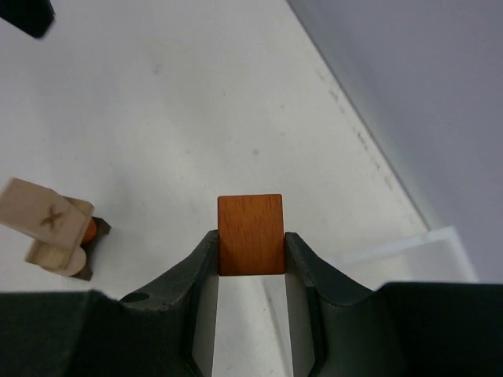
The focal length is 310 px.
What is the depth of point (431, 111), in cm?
38.4
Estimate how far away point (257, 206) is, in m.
0.14
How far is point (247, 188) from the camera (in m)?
0.40
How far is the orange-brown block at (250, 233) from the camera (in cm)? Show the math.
True size ~ 3.6 cm
Edges: (249, 196), (252, 274)
Size in the image = sqrt((252 - 249)**2 + (274 - 196)**2) = 78 px
Depth = focal length * true size / size in the image = 310 * 3.6 / 78 = 14.3 cm
